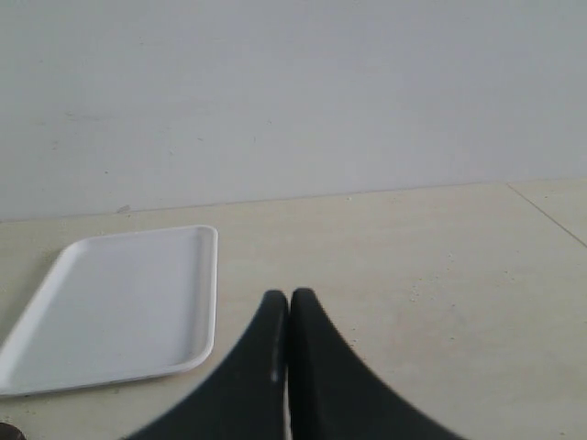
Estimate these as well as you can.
fingertip distance (the white tray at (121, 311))	0.40 m
